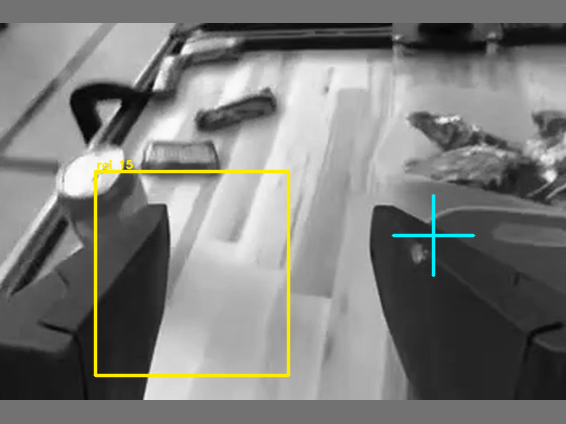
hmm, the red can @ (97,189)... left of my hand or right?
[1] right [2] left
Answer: [2] left
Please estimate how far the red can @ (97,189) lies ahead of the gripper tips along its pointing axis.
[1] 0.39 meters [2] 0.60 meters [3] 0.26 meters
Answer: [3] 0.26 meters
